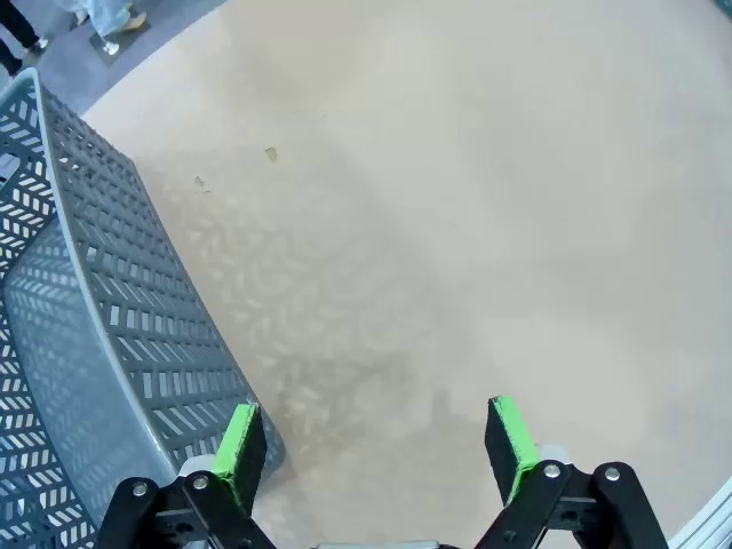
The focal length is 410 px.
distance from camera to the surface at <438, 265>?
(1) 44.6 centimetres
(2) 25.4 centimetres
-> 2
Quick one: depth of the surface at <189, 64>?
(1) 14.4 centimetres
(2) 6.7 centimetres
(3) 31.3 centimetres
-> 3
Estimate the true distance between the surface at <189, 64> and the surface at <530, 38>.
(1) 29.1 centimetres
(2) 15.0 centimetres
-> 1
Order the surface at <39, 394> and the surface at <701, 394> by distance to the camera: which is closest?
(1) the surface at <701, 394>
(2) the surface at <39, 394>
-> 1
The surface at <400, 251>: less than 30 centimetres from camera?
(1) No
(2) Yes
-> 2
